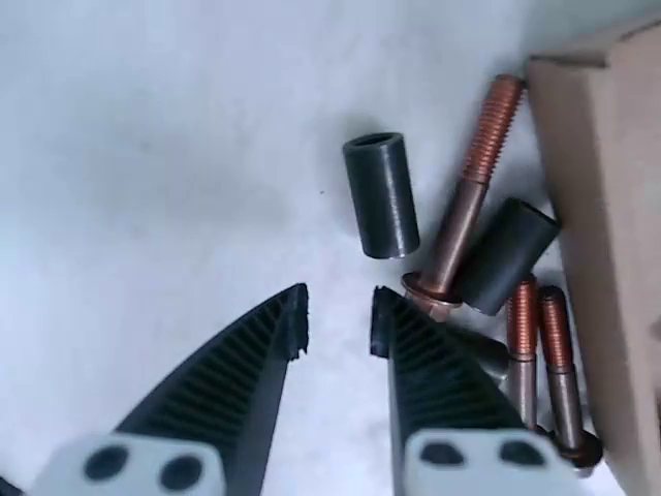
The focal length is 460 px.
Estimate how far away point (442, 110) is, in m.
0.137
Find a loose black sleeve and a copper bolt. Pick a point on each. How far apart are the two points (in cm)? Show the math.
Loose black sleeve: at (380, 195), depth ≈ 13.5 cm
Copper bolt: at (463, 202), depth ≈ 14.4 cm
Difference across the image ≈ 2.6 cm
Depth difference = 14.4 - 13.5 = 0.9 cm
Straight-line distance = sqrt(difference across the image^2 + depth difference^2) = sqrt(2.6^2 + 0.9^2) = 2.8 cm
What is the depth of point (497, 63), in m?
0.134
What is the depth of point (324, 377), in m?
0.169
